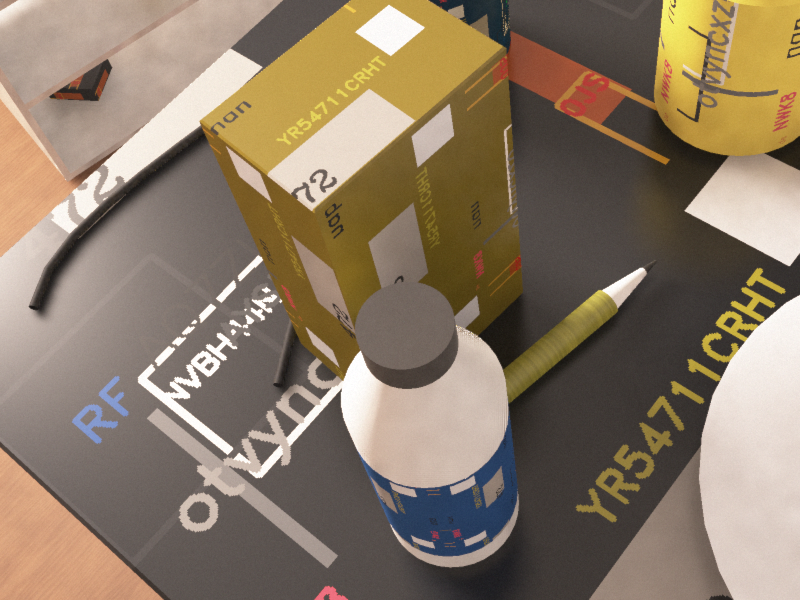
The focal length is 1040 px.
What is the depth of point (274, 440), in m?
0.467
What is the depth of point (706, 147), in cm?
50.6
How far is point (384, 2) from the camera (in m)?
0.369
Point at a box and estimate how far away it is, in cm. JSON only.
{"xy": [377, 169], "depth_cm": 33.8}
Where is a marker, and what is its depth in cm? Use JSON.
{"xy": [569, 333], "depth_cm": 46.0}
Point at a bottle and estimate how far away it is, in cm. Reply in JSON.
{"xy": [432, 426], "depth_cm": 32.5}
